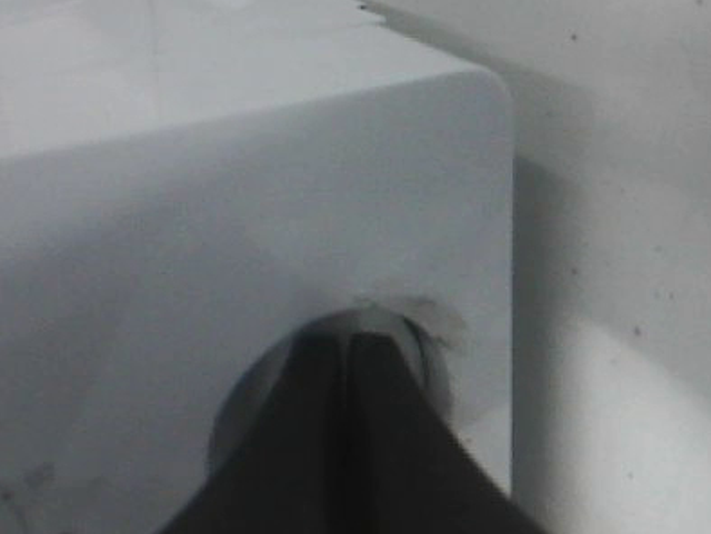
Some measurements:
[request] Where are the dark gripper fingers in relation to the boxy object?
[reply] They are in front of its face, overlapping the round feature.
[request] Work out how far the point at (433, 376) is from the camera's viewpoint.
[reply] 12.7 cm, roughly.
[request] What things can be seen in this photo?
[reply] A pale grey-white boxy object with a round feature on its face, dark gripper fingers, and a pale speckled surface.
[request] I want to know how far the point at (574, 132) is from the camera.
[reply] Depth: 13.4 cm.
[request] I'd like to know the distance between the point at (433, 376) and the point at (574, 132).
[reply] I'd say 4.2 cm.
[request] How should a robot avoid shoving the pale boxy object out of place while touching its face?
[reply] It should move in slowly and push gently, stopping as soon as it feels firm resistance.
